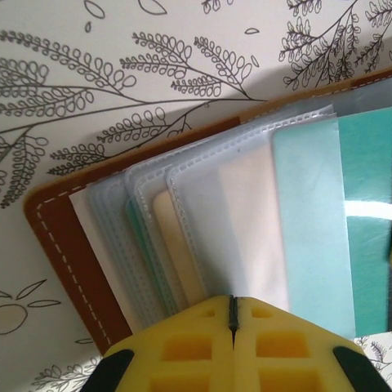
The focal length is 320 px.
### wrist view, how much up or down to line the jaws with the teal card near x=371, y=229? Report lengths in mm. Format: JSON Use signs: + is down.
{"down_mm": -19}

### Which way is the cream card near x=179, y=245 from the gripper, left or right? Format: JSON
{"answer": "left"}

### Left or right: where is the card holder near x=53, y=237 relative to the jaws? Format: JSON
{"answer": "left"}

